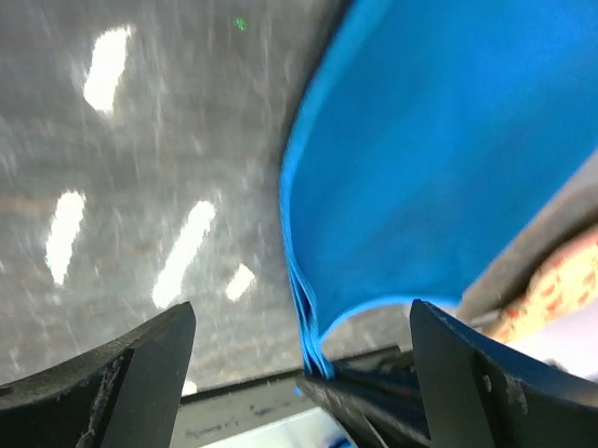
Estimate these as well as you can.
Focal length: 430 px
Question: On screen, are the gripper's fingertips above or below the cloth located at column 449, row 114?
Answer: Below.

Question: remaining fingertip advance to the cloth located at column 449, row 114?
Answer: Approx. 10.4 cm.

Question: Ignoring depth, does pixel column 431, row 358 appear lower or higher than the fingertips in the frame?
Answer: Lower.

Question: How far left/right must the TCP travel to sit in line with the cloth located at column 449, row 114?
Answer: 7.2 cm to the right.

